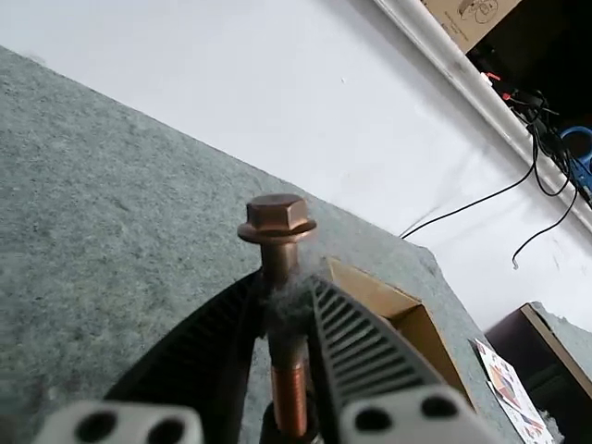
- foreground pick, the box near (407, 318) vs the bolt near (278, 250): the bolt
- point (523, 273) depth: 39.5 inches
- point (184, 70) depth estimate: 16.9 inches
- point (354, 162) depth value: 23.8 inches
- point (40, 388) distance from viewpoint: 7.6 inches
